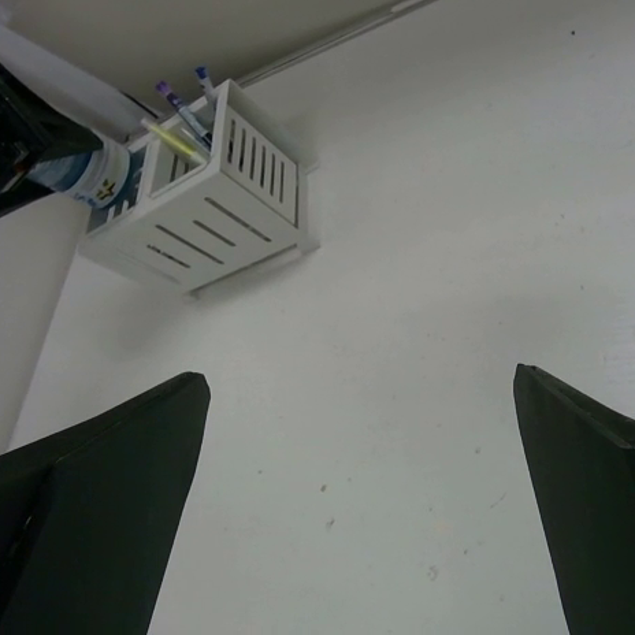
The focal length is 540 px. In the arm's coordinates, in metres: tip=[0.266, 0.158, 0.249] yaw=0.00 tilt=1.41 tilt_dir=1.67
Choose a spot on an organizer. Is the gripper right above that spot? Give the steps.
Organizer: at (199, 223)
Spot straight below the gripper: (579, 496)
Error right in the picture ≈ -0.246 m
Error up in the picture ≈ 0.234 m
Picture right, in the arm's axes = (cos(yaw), sin(yaw)) = (cos(0.00), sin(0.00)) = (1.000, 0.000)
Picture up, in the arm's axes = (-sin(yaw), cos(yaw)) = (0.000, 1.000)
Move = error right × picture right + error up × picture up = -0.246 × (1.000, 0.000) + 0.234 × (0.000, 1.000) = (-0.246, 0.234) m
New position = tip + move = (0.266, 0.158) + (-0.246, 0.234) = (0.020, 0.392) m
Distance to move = √((-0.246)² + 0.234²) = 0.340 m
Lined up (within 0.02 m)? 0.340 ≥ 0.02, so no
